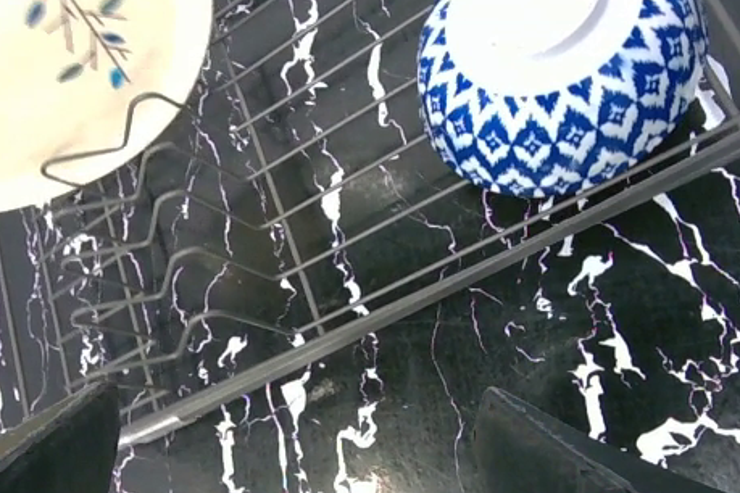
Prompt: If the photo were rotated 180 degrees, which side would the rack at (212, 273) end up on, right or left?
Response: right

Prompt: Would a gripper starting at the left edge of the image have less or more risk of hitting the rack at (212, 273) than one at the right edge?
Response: more

